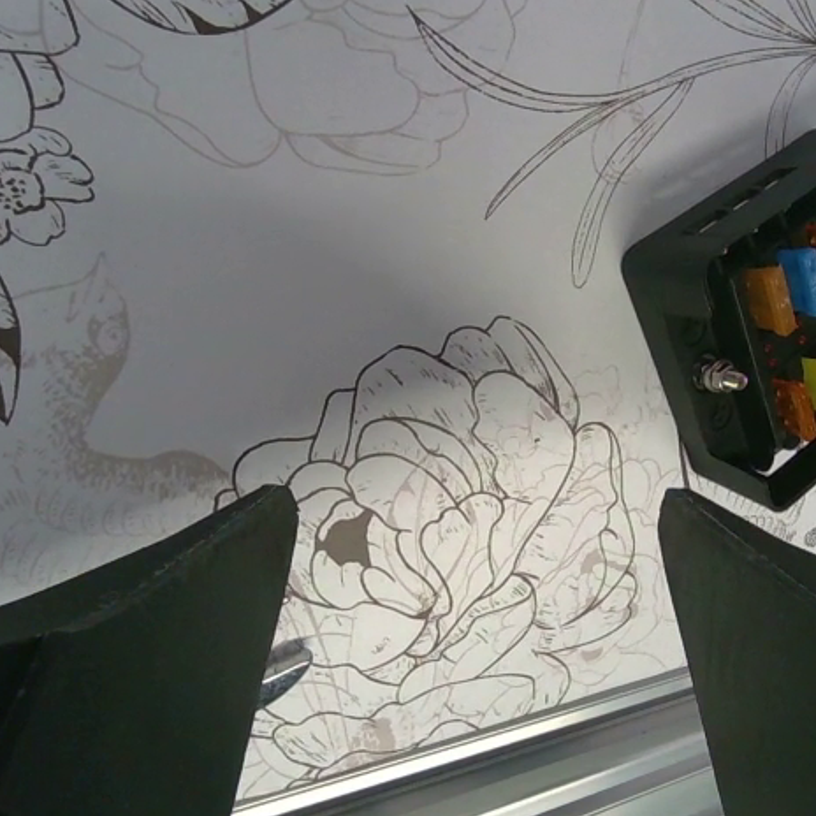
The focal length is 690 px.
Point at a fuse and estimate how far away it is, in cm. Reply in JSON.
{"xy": [769, 296], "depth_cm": 18.3}
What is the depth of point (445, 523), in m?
0.191
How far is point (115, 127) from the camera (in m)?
0.134
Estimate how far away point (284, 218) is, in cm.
15.2
